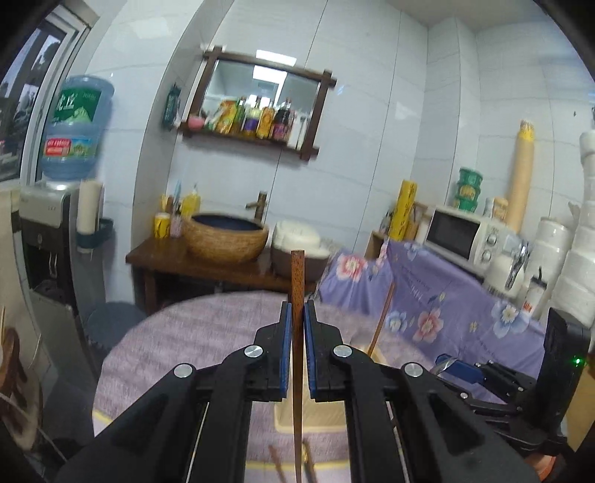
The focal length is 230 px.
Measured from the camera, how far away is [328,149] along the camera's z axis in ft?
4.025

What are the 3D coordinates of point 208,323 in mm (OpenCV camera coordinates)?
(-222, 182, 514)

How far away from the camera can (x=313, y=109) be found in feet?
3.627

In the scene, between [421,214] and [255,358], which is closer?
[255,358]

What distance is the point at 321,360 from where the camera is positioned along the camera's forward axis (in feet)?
0.248

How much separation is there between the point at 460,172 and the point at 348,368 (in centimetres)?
130.1

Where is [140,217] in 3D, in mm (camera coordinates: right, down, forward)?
(-683, -139, 809)

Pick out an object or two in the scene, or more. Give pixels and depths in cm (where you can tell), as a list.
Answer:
- microwave [465, 233]: 84.8 cm
- water dispenser [55, 229]
- floral purple cloth [446, 297]: 79.2 cm
- woven basin [227, 237]: 81.8 cm
- brown wooden chopstick [297, 282]: 11.2 cm
- round purple-cloth table [186, 342]: 42.6 cm

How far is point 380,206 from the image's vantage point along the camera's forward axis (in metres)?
1.414

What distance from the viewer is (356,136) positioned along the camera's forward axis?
1233mm

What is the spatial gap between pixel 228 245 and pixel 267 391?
81.1 cm

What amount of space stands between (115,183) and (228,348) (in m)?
0.782

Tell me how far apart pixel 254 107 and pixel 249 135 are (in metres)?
0.166

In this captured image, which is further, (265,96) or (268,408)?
(265,96)

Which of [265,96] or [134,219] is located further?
[265,96]

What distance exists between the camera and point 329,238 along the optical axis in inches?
55.20

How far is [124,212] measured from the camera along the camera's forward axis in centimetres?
71.2

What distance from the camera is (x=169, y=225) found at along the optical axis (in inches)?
39.58
